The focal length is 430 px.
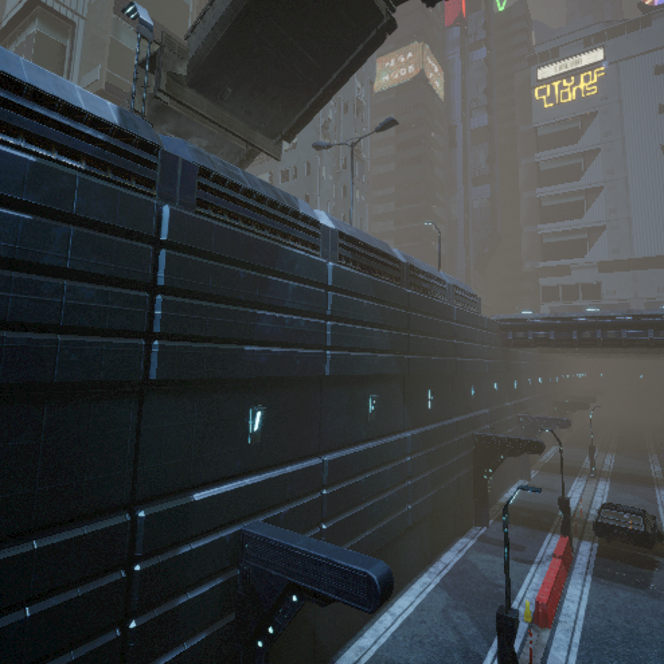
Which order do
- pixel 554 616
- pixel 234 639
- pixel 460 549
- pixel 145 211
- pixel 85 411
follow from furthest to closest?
1. pixel 460 549
2. pixel 554 616
3. pixel 234 639
4. pixel 145 211
5. pixel 85 411

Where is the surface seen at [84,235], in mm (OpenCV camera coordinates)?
(-4305, -1692, 7277)

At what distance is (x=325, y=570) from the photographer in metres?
8.93

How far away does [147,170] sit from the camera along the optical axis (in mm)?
8724

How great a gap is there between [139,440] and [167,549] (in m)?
2.33

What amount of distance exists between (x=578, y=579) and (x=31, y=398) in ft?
70.4

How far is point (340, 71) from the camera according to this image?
48.7 ft

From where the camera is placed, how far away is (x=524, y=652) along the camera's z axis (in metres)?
14.3

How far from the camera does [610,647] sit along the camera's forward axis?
48.3 feet

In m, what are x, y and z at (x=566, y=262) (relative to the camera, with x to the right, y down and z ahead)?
(35.47, -10.76, 65.05)

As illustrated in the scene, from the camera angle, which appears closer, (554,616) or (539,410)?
(554,616)

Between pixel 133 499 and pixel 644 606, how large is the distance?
1907cm

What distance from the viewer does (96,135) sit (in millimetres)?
7854

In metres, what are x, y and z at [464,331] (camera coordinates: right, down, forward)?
(7.49, -0.15, 24.60)

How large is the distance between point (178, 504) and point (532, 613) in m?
14.4

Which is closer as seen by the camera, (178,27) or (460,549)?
(460,549)

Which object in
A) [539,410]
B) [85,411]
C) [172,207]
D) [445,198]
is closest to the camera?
[85,411]

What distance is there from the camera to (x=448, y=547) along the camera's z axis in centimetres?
2181

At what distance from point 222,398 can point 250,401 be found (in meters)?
0.93

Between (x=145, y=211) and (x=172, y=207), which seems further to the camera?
(x=172, y=207)

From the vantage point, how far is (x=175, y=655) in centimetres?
889

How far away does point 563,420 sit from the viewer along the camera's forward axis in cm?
3321

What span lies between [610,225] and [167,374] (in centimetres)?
7096
